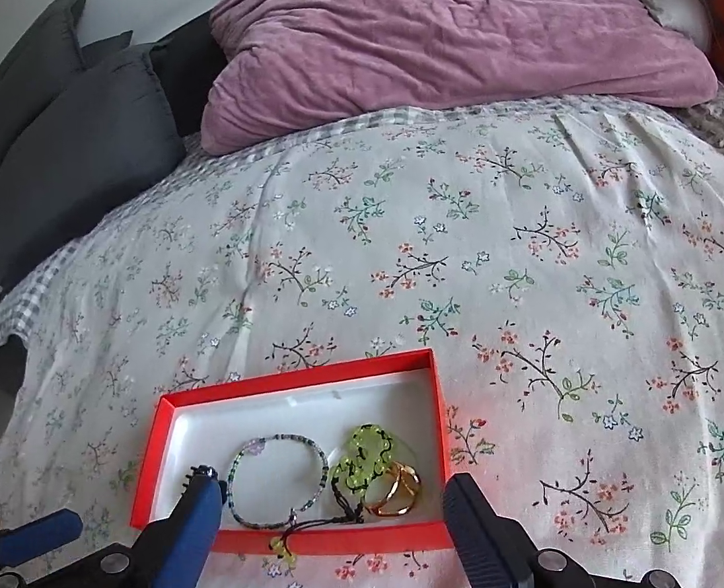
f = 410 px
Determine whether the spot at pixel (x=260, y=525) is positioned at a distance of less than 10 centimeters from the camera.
No
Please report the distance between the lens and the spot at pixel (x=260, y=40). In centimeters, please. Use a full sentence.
The spot at pixel (x=260, y=40) has a depth from the camera of 53.5 centimeters.
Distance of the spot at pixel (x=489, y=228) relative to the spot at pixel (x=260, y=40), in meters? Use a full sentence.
The distance of the spot at pixel (x=260, y=40) from the spot at pixel (x=489, y=228) is about 0.482 meters.
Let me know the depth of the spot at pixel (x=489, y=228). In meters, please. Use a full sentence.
From the viewpoint of this photo, the spot at pixel (x=489, y=228) is 0.315 meters away.
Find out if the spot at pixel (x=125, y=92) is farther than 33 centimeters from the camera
Yes
